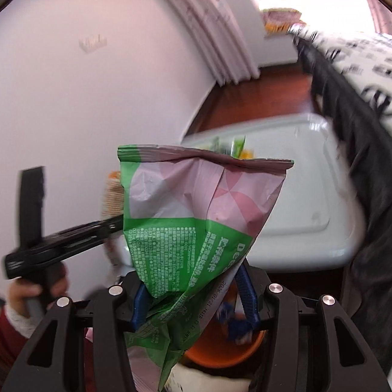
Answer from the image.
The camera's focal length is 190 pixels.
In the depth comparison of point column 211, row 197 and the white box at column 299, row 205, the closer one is point column 211, row 197.
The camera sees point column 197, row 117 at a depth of 1485 mm.
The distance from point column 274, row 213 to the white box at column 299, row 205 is 58 mm.
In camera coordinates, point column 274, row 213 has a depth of 367 mm.
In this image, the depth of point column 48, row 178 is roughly 580 mm.
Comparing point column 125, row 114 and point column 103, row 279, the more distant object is point column 125, row 114.
